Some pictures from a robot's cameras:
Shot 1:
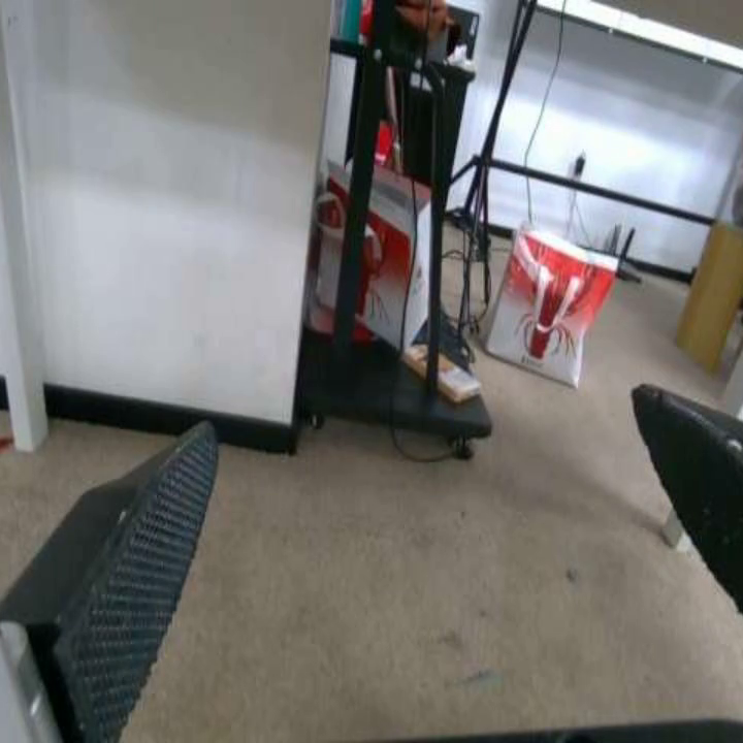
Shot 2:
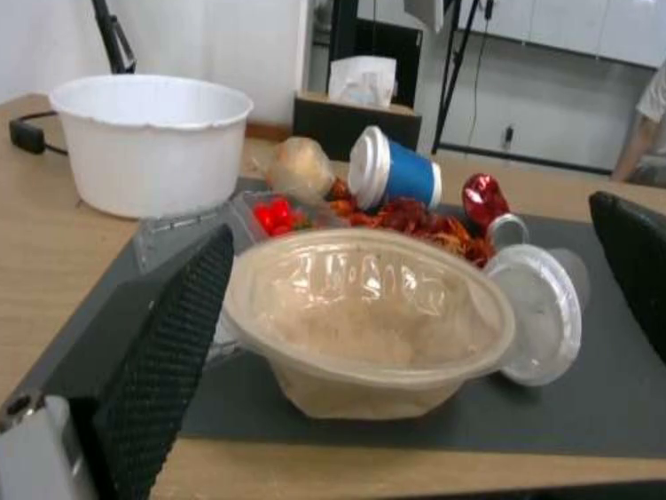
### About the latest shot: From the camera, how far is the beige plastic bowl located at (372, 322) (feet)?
Estimated at 1.1 feet.

